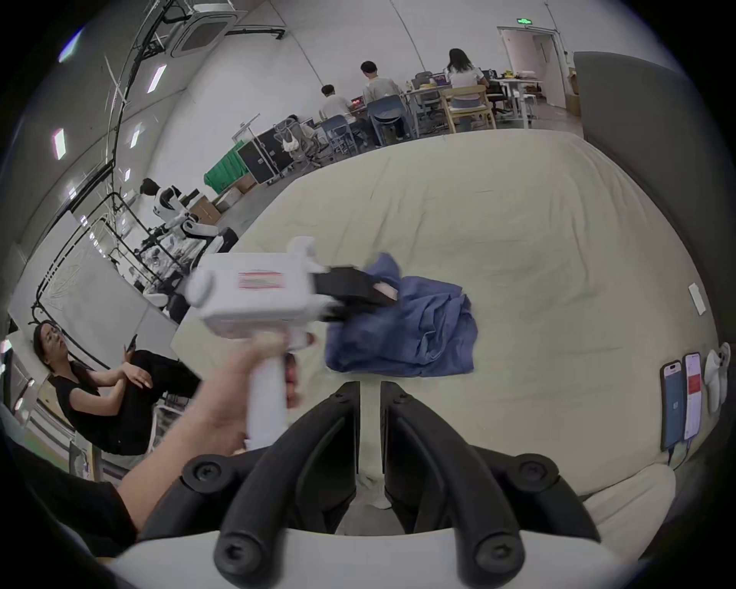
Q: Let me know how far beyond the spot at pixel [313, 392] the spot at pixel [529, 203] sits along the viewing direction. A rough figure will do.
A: 6 centimeters
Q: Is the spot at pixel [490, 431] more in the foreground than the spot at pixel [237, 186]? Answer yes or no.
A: yes
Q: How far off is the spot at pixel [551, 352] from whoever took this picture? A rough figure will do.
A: 24 centimeters
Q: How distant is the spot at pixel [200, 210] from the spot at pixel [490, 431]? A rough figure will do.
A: 763 centimeters
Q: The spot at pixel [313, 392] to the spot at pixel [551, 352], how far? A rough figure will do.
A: 41 centimeters
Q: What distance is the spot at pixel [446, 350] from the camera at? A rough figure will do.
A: 31 centimeters
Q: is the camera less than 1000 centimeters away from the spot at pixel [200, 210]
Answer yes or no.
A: yes
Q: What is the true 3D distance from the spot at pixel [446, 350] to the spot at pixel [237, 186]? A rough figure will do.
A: 834 centimeters
